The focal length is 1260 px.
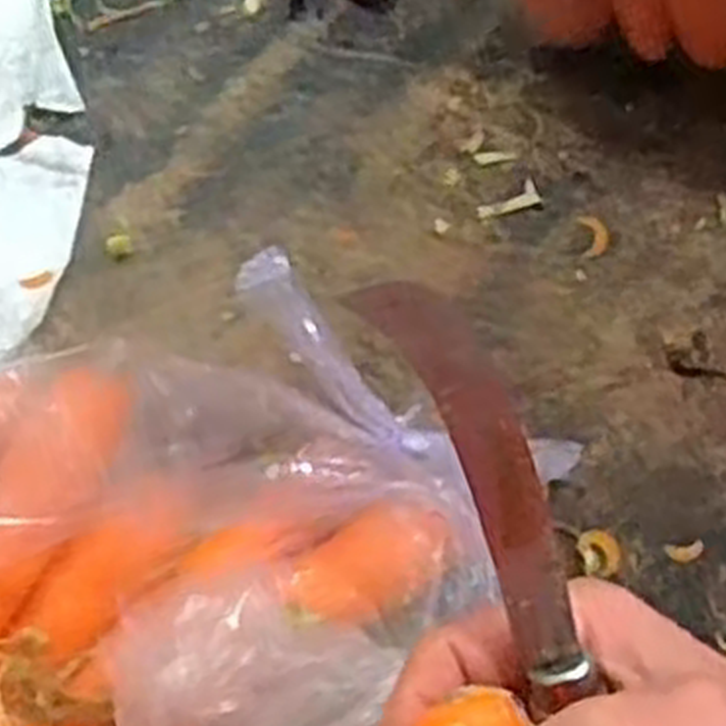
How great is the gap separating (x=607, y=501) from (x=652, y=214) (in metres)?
0.149

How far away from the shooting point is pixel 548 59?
64.0 cm

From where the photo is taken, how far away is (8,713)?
46.6 cm

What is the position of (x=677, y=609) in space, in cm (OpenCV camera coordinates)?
(13.2, 10.3, 52.0)

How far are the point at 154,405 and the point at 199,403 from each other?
16mm

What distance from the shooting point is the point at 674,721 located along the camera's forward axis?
28.7 centimetres

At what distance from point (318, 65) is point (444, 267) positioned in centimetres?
13.8

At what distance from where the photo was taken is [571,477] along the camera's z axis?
21.24 inches

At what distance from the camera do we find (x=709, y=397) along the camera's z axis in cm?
55.6

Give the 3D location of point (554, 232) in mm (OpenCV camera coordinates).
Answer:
(92, -63, 597)

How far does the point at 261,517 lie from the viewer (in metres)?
0.506

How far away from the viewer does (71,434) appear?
1.559 feet

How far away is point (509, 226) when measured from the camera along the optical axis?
0.600 metres

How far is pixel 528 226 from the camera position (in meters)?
0.599

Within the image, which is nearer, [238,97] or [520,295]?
[520,295]

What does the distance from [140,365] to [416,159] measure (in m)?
0.213

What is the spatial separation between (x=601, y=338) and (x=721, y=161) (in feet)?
0.429

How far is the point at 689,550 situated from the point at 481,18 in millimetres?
302

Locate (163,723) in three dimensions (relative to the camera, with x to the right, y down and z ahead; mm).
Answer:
(-60, 111, 408)
